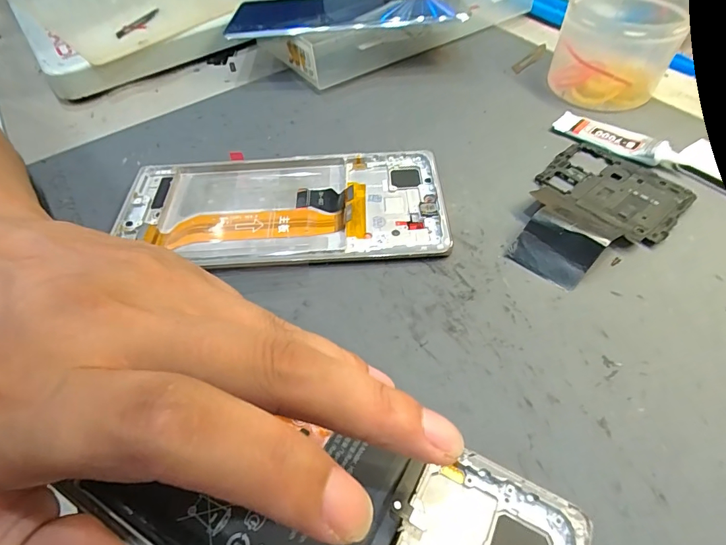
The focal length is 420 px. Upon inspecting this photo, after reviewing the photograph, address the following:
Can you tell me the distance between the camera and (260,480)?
2.86 inches

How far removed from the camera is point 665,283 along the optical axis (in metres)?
0.174

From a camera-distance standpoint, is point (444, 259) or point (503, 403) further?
point (444, 259)

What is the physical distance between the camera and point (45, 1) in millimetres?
335

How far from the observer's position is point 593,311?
0.551 ft

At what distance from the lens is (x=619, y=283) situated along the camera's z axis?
175mm

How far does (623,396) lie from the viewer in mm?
147

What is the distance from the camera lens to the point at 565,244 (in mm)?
177

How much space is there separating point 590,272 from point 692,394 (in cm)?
5.6

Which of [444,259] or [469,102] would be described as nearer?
[444,259]

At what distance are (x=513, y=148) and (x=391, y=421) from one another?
0.185m

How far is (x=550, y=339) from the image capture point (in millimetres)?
161

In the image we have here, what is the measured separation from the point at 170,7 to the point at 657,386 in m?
0.397

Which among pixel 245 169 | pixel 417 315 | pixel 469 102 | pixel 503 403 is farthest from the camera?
pixel 469 102

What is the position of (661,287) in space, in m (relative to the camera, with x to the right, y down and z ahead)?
(0.124, 0.006, 0.173)

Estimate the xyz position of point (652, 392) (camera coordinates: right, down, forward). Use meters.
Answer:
(0.103, 0.042, 0.148)

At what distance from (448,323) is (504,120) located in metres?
0.146

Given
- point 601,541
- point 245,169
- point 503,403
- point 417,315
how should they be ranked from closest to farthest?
1. point 601,541
2. point 503,403
3. point 417,315
4. point 245,169

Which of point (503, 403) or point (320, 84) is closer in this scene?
point (503, 403)

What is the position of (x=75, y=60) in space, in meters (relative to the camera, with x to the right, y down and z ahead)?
(-0.199, -0.146, 0.287)

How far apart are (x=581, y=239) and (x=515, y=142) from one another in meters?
0.084

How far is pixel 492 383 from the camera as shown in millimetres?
152

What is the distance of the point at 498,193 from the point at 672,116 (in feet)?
0.439
